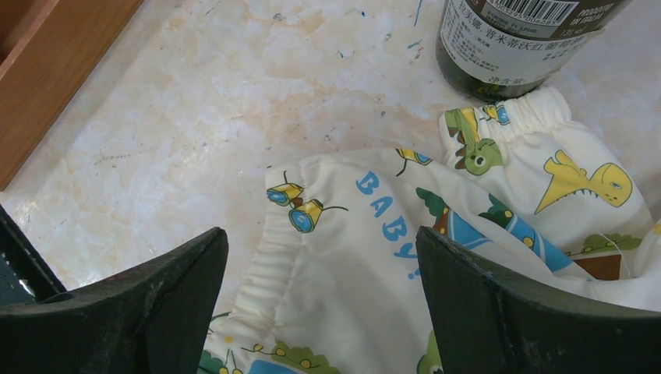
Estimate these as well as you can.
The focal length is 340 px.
- forward fingertip travel left to the dark bottle: 6.4 cm.
- the dark bottle L/R of the fingertips: Right.
